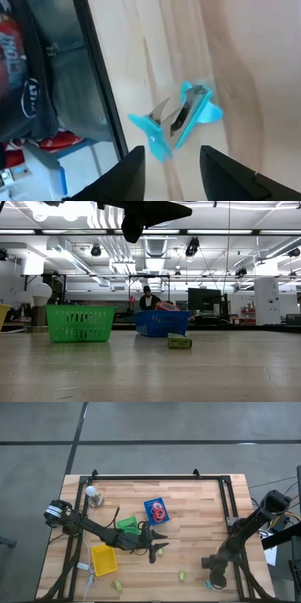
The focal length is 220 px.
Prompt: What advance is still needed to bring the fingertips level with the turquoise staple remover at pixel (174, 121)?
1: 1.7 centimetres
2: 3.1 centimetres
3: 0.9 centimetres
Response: 2

